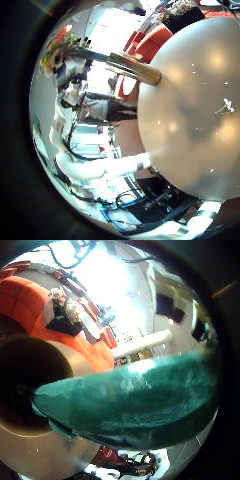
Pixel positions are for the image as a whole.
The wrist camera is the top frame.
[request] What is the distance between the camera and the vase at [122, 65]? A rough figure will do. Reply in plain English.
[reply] Approximately 275 millimetres.
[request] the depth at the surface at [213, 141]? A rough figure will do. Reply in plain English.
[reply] Looks like 96 millimetres.
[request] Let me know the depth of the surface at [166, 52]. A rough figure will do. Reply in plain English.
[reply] I'd say 269 millimetres.
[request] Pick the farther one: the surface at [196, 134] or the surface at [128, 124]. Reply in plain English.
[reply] That's the surface at [128, 124].
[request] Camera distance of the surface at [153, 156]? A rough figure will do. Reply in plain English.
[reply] Roughly 378 millimetres from the viewpoint.
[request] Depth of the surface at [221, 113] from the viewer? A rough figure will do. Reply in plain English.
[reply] It's about 69 millimetres away.
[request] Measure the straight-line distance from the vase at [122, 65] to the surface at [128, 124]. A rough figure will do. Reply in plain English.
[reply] It comes to 2664 millimetres.
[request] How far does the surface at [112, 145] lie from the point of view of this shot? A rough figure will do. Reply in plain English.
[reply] Roughly 5109 millimetres.
